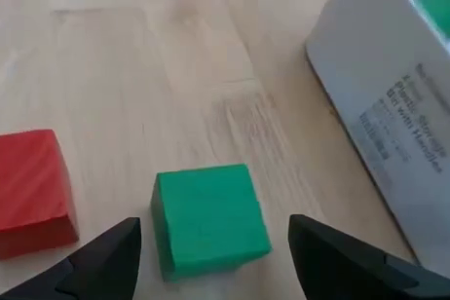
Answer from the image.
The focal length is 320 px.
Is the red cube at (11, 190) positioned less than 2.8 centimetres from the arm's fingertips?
No
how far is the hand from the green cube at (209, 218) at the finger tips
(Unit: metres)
~0.017 metres
